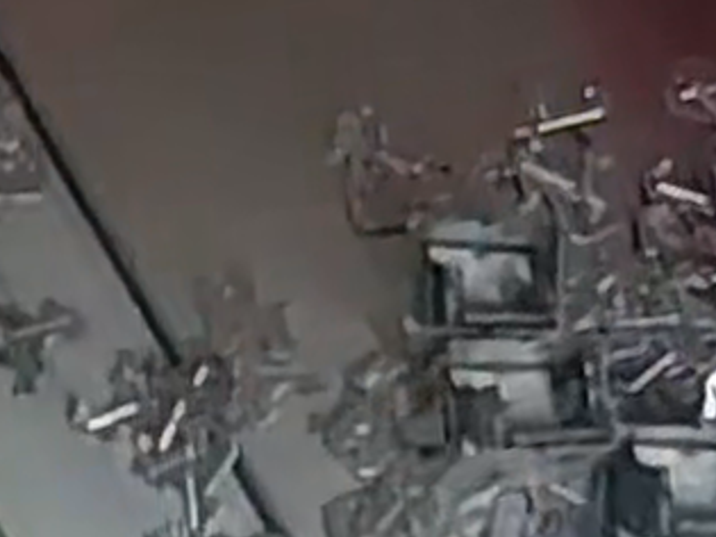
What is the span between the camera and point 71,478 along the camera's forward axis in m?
0.353

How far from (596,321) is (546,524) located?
44 mm

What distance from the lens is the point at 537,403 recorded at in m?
0.344

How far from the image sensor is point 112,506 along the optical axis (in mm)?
352

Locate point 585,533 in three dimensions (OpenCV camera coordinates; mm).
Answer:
(45, 52, 347)

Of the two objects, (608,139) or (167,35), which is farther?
(167,35)

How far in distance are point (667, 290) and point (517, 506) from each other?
0.184 feet

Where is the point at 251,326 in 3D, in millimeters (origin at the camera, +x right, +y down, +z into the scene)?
(-22, 12, 357)

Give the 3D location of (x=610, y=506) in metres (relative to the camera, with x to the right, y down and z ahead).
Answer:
(0.049, 0.047, 0.348)

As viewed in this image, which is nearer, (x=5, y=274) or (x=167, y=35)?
(x=5, y=274)

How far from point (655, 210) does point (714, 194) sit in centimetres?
1.6

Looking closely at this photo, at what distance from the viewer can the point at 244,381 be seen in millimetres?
355

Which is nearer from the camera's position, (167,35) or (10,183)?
(10,183)

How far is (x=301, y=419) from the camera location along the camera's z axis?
35.4 cm

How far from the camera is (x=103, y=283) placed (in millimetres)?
363

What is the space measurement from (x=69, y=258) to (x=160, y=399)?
3.7 cm

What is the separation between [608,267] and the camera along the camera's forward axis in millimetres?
366

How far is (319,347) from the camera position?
357mm

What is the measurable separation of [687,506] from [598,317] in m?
0.044

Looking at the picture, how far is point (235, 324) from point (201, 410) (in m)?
0.019

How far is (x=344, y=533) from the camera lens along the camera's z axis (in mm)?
349
